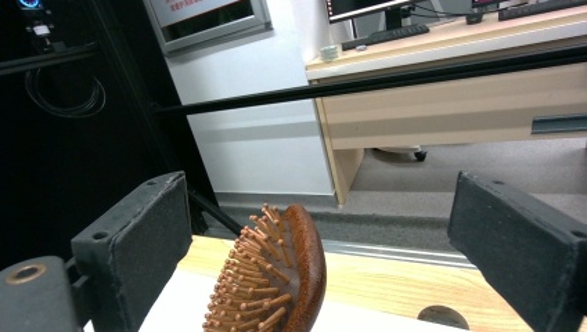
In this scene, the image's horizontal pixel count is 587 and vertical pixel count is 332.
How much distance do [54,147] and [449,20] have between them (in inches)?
71.24

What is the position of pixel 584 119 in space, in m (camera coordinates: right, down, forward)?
(0.987, -0.155, 1.011)

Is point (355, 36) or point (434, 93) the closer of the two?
point (434, 93)

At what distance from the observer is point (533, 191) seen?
133.8cm

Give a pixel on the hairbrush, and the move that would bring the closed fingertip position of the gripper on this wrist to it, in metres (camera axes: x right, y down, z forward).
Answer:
[277, 275], offset (-0.016, 0.044, 0.026)

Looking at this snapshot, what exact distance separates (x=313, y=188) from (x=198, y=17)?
98.3 cm

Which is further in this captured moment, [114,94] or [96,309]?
[114,94]

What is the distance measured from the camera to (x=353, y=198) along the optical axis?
1.615m

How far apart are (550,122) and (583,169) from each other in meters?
0.572

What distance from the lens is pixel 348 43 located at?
141.0 cm

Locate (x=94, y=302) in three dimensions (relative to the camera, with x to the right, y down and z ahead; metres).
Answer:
(-0.043, 0.029, 0.064)

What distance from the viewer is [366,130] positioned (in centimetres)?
135.3

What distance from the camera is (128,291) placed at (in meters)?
0.067

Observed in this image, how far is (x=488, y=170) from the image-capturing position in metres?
1.541

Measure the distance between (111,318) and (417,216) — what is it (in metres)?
1.457

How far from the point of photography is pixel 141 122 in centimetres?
134.0

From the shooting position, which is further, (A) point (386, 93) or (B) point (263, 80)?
(B) point (263, 80)

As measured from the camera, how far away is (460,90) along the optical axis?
1117mm
